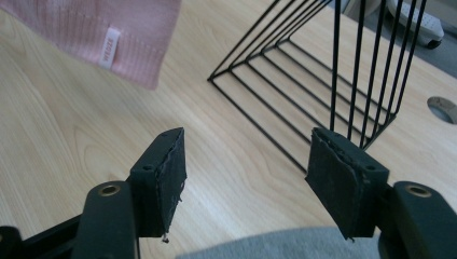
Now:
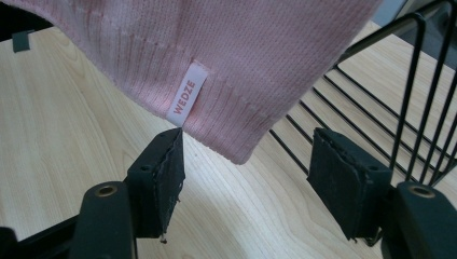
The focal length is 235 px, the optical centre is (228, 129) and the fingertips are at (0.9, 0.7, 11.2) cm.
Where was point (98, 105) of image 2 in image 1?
[43, 82]
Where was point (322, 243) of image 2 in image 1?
[283, 195]
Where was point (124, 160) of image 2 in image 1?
[75, 134]
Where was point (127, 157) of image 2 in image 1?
[79, 131]
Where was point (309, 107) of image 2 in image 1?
[266, 76]
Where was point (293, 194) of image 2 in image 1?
[253, 154]
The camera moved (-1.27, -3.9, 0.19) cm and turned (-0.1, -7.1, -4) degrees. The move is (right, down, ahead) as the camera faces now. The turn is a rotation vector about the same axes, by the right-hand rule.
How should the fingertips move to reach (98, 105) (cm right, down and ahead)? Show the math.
In image 1: (43, 82)
Lens distortion: small
With the camera's turn undone = (43, 82) rotated by (0.1, 7.1, 4) degrees = (89, 75)
Shift in y = 75 - 105 = -30 px
Pixels from centre = 75 - 129 = -54 px
Depth = (focal length * move down - pixels from centre * move ahead) / shift = (235 * (-3.9) - (-54) * 0.19) / (-30) = (-916.5 - (-10.26)) / (-30) = -906.24 / (-30) = 30.2 cm
Right of the camera = (x - centre x) * depth / focal length = (98 - 228) * 30.2 / 235 = -16.7 cm
Down from the camera = (y - centre y) * depth / focal length = (105 - 129) * 30.2 / 235 = -3.1 cm
From the fingertips = (right, down, depth) - fingertips = (-16.7, -3.1, 30.2) - (0.9, 0.7, 11.2) = (-17.6, -3.8, 19.0) cm
Between the fingers? no
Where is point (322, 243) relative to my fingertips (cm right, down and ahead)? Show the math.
In image 1: (283, 195)
Lens distortion: small
With the camera's turn undone = (283, 195) rotated by (0.1, 7.1, 4) degrees = (310, 202)
Shift in y = 202 - 243 = -41 px
Pixels from centre = 202 - 129 = 73 px
Depth = (focal length * move down - pixels from centre * move ahead) / shift = (235 * (-3.9) - 73 * 0.19) / (-41) = (-916.5 - 13.87) / (-41) = -930.37 / (-41) = 22.7 cm
Right of the camera = (x - centre x) * depth / focal length = (322 - 228) * 22.7 / 235 = 9.1 cm
Down from the camera = (y - centre y) * depth / focal length = (243 - 129) * 22.7 / 235 = 11.0 cm
From the fingertips = (right, down, depth) - fingertips = (9.1, 11.0, 22.7) - (0.9, 0.7, 11.2) = (8.2, 10.3, 11.5) cm
Between the fingers? no
